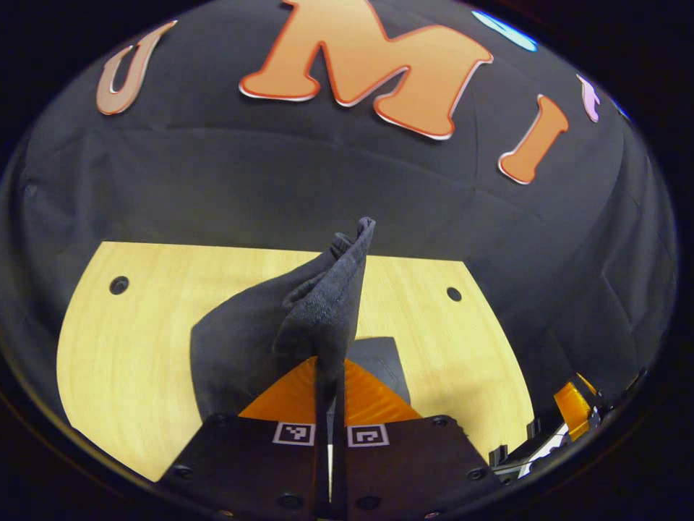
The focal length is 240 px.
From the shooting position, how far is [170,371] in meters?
0.264

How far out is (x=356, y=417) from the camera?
8.1cm

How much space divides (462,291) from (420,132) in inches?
20.63

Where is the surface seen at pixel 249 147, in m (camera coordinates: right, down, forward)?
(-0.167, -0.228, 0.337)

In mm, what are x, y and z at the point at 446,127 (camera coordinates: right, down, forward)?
(188, -276, 332)

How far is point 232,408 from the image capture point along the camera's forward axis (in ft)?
0.764

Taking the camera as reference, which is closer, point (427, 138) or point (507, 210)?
point (427, 138)

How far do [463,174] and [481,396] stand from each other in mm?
566

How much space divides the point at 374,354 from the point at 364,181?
38.5cm

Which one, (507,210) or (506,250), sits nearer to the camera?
(507,210)

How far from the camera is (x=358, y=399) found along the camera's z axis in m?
0.097

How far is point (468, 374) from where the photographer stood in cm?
43.1

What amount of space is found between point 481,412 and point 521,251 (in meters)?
0.492

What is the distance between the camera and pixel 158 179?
0.324m

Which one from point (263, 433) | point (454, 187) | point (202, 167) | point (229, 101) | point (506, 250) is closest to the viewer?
point (263, 433)

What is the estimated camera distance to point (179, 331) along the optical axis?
32.7 centimetres

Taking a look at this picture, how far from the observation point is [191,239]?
1.576 feet
